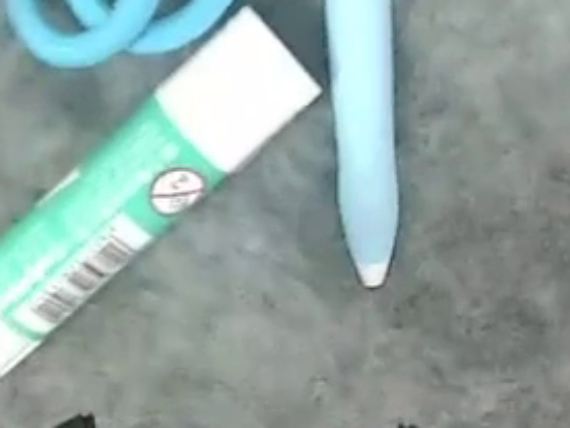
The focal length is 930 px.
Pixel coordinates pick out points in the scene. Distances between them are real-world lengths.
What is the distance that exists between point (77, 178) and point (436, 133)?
0.224ft

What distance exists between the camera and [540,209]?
0.618 ft

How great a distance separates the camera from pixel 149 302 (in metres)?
0.185

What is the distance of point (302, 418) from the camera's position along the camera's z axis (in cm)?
19.5

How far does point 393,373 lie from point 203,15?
0.083 meters

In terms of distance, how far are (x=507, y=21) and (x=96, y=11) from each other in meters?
0.074

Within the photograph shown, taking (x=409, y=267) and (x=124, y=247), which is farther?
(x=409, y=267)

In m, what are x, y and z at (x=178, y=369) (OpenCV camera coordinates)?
(-0.022, 0.032, 0.190)

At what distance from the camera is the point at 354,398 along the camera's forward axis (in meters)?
0.195

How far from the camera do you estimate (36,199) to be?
0.176 metres

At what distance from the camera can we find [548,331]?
195mm

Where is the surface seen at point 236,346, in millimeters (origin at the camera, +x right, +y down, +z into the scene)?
(-10, 27, 189)

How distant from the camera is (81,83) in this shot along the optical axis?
6.73 inches

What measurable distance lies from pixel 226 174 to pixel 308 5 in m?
0.035

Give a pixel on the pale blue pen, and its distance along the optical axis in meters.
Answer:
(358, 36), 0.167 meters

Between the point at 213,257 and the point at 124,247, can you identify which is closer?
the point at 124,247

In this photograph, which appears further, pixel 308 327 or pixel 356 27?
pixel 308 327

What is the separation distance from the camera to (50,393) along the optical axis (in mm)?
188
